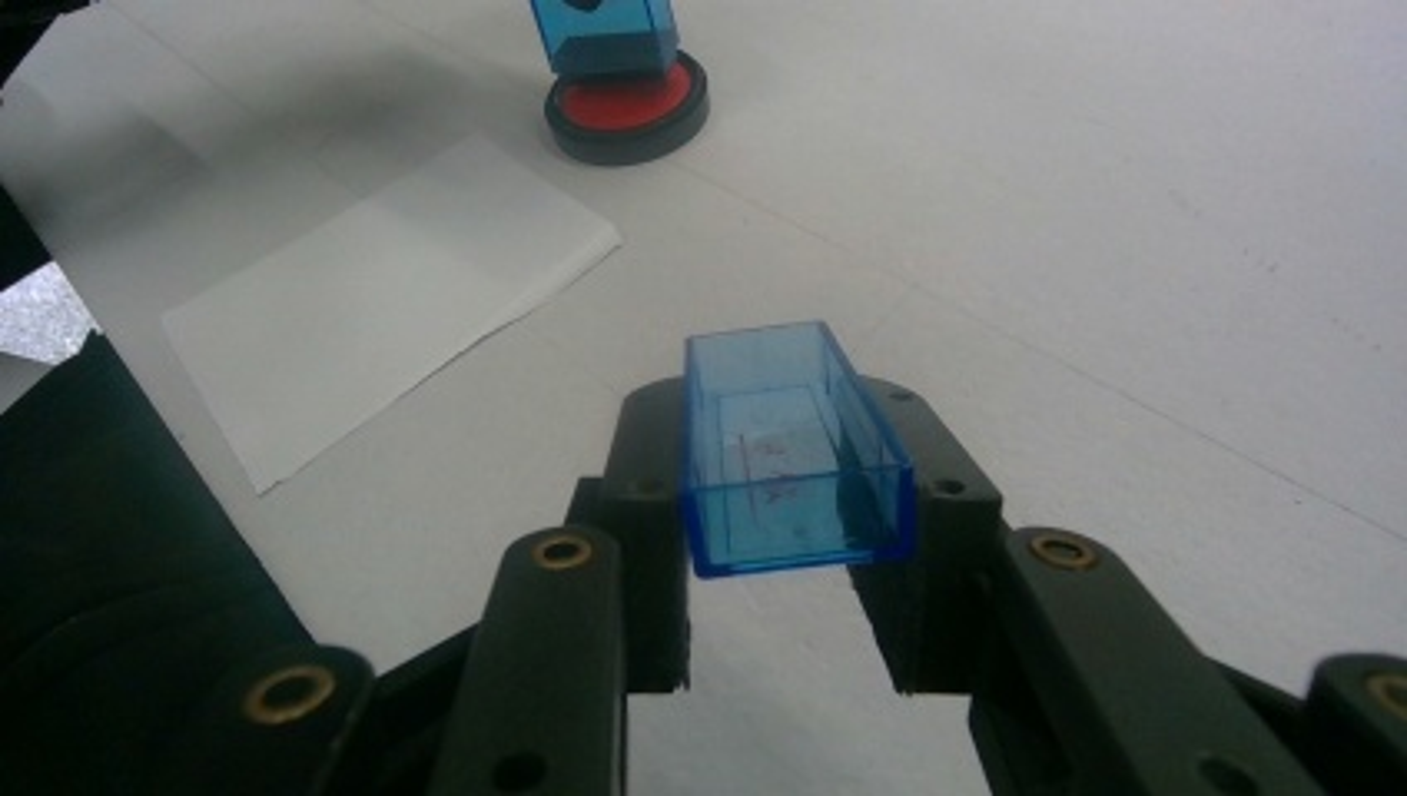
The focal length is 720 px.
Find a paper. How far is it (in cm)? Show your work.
Position in the image: (323, 330)
Edge pixels: (211, 405), (570, 197)
Apparent size = √((570 − 211)² + (405 − 197)²) = 415 px
True size ≈ 14.8 cm
Distance from the camera = focal length × true size ÷ apparent size = 720 × 14.8 ÷ 415 = 25.7 cm
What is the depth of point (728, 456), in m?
0.09
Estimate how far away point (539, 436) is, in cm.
22.2
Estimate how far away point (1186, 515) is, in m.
0.18
